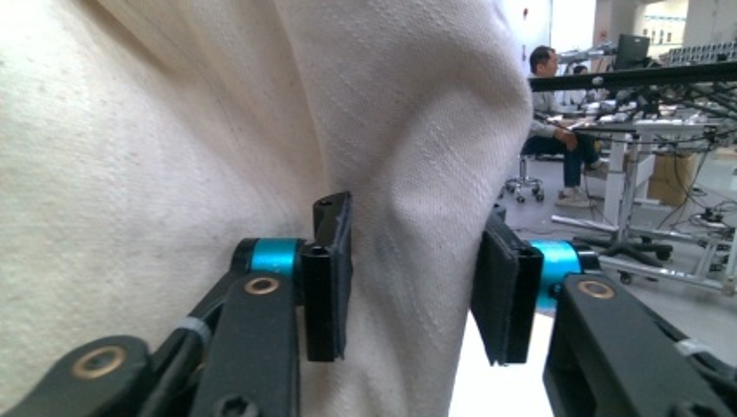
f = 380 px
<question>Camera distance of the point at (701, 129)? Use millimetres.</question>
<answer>1421 mm.</answer>
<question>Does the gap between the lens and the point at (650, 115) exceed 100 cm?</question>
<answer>Yes.</answer>
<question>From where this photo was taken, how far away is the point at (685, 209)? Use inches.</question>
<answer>102.1 in.</answer>
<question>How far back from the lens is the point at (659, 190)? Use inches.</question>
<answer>112.0 in.</answer>
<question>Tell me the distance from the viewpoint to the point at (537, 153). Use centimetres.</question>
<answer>311.6 cm.</answer>
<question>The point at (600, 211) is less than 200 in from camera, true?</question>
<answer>Yes.</answer>
